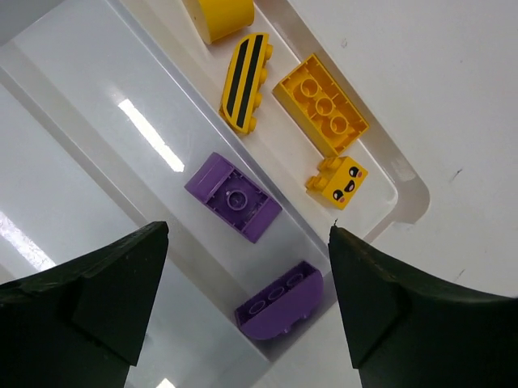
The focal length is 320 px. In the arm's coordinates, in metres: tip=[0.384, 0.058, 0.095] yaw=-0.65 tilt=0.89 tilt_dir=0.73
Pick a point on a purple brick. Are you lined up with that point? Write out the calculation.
Purple brick: at (220, 186)
Going straight down, the gripper lands at: (229, 220)
Error right in the picture ~ -0.007 m
Error up in the picture ~ 0.022 m
Picture right, in the arm's axes = (cos(yaw), sin(yaw)) = (cos(-0.65), sin(-0.65)) = (0.796, -0.605)
Picture up, in the arm's axes = (-sin(yaw), cos(yaw)) = (0.605, 0.796)
Move = error right * picture right + error up * picture up = -0.007 * (0.796, -0.605) + 0.022 * (0.605, 0.796) = (0.008, 0.022) m
Goal = tip + move = (0.384, 0.058) + (0.008, 0.022) = (0.392, 0.080) m
Distance to move = sqrt(0.008**2 + 0.022**2) = 0.023 m
Lined up (within 0.02 m)? 0.023 >= 0.02, so no
